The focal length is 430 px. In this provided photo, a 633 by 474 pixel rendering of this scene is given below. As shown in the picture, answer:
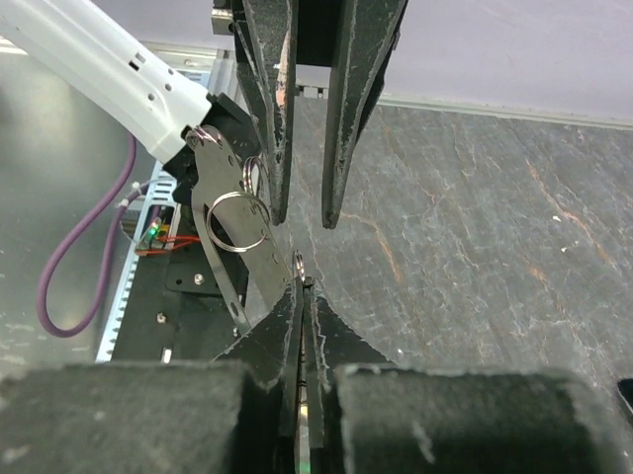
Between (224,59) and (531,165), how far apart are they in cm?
47.2

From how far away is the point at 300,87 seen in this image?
66.6cm

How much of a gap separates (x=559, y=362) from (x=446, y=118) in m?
0.36

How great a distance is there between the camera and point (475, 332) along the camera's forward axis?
1.484ft

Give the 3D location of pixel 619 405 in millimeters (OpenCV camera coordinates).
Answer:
(302, 168, 427)

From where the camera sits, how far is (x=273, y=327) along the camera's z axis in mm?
98

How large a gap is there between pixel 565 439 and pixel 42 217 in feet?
1.78

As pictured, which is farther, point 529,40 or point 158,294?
point 529,40

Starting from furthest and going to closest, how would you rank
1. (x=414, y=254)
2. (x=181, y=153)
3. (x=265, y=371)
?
1. (x=414, y=254)
2. (x=181, y=153)
3. (x=265, y=371)

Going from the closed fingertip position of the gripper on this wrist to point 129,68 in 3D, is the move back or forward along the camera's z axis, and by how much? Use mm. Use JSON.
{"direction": "forward", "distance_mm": 185}

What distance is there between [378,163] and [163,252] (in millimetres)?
293

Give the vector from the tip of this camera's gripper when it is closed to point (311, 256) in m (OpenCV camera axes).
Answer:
(-0.002, 0.004, 0.331)

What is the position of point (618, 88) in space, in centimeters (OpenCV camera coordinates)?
(48.6, -24.0, 69.2)

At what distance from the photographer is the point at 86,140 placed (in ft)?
1.75

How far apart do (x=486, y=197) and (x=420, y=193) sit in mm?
87

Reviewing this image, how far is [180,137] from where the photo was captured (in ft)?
1.16

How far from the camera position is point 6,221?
458mm

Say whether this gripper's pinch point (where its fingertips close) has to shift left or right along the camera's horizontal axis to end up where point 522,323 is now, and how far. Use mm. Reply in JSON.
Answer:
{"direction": "right", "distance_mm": 227}

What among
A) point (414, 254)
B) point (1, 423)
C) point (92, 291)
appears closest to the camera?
point (1, 423)

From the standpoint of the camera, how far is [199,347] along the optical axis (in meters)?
0.41

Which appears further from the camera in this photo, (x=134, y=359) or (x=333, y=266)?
(x=333, y=266)

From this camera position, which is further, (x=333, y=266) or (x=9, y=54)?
(x=9, y=54)

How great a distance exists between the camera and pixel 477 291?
18.85 inches

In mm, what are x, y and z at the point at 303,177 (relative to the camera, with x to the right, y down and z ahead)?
(-17, -76, 541)

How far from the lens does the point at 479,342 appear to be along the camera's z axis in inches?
17.61

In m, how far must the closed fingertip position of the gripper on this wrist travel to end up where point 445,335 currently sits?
0.34

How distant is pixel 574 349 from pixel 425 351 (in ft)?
0.54
